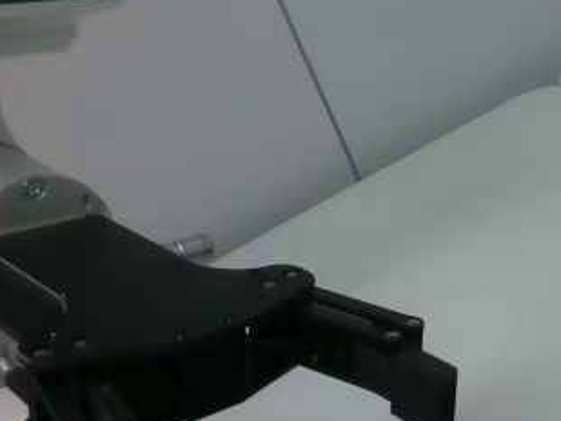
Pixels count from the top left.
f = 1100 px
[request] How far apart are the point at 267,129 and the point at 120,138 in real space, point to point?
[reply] 4.6 inches
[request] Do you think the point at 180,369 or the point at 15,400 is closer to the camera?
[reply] the point at 180,369
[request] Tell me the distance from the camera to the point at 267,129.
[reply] 35.0 inches
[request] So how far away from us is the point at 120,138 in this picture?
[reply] 33.7 inches
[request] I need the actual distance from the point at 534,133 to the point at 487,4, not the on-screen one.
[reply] 6.7 inches
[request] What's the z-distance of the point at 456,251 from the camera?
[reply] 26.5 inches
